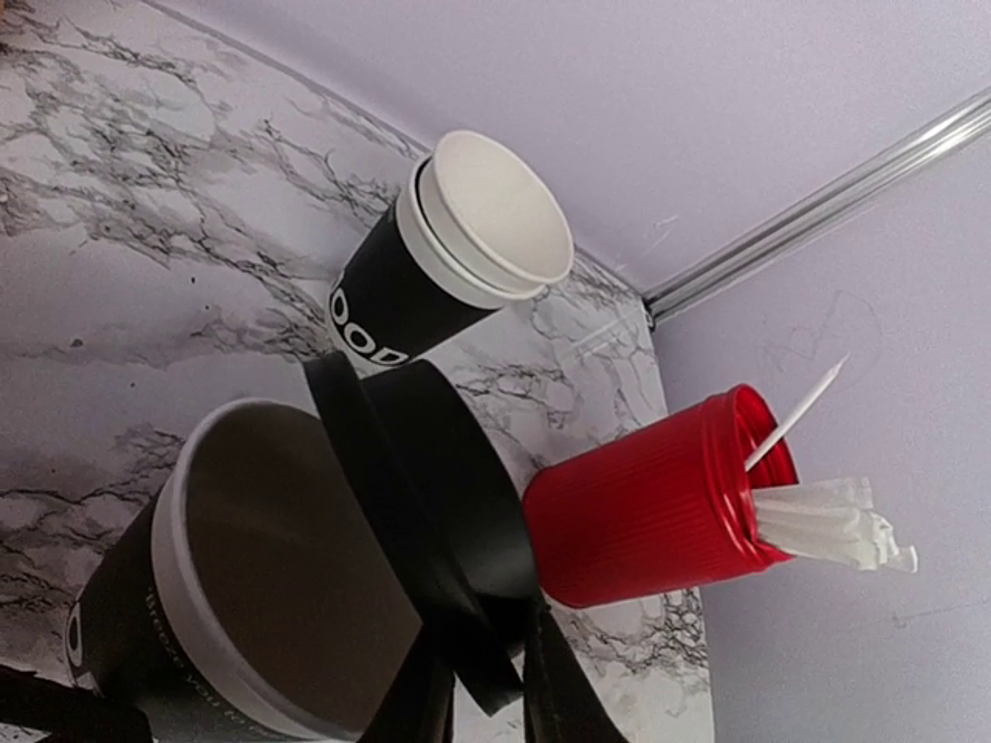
1. If you pan a magnifier upward starting at the photo's bottom edge, which of the cup or the lid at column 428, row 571 does it pass over first?
the lid
2. A helper must lay a rope straight from the camera to one object. Which requires the longest rope, the cup or the lid?
the cup
3. Of the cup and the lid, is the cup the one that isn't nearer the camera?
yes
